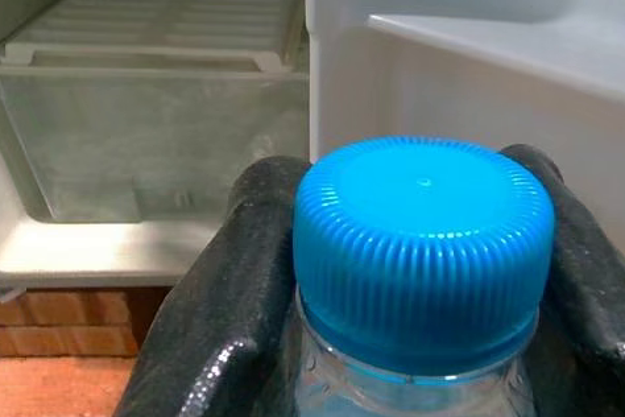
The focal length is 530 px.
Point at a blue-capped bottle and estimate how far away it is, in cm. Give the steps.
Location: (423, 235)
Edge pixels: (298, 303), (538, 303)
Span in pixels = 538 − 298 = 240 px
True span ≈ 2.9 cm
Distance from the camera = focal length × true span ÷ span in pixels = 530 × 2.9 ÷ 240 = 6.4 cm
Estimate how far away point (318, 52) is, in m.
0.348
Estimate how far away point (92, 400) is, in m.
0.700
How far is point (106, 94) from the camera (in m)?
0.606
